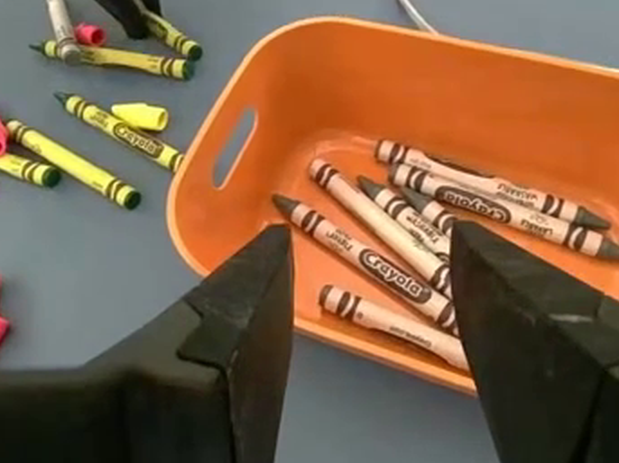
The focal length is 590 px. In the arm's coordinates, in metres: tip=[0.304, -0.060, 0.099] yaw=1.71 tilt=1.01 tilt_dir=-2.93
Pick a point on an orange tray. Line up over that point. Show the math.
Orange tray: pixel (278, 72)
Spot straight below the gripper: (384, 408)
Error right in the picture: about -0.031 m
Error up in the picture: about 0.105 m
Picture right, in the arm's axes = (cos(yaw), sin(yaw)) = (cos(1.71), sin(1.71)) = (-0.139, 0.990)
Picture up, in the arm's axes = (-sin(yaw), cos(yaw)) = (-0.990, -0.139)
Move = error right * picture right + error up * picture up = -0.031 * (-0.139, 0.990) + 0.105 * (-0.990, -0.139) = (-0.100, -0.045) m
New position = tip + move = (0.304, -0.060) + (-0.100, -0.045) = (0.204, -0.105) m
Length of the move = sqrt((-0.100)^2 + (-0.045)^2) = 0.110 m
Lined up before the move (within 0.02 m)? 0.110 >= 0.02, so no
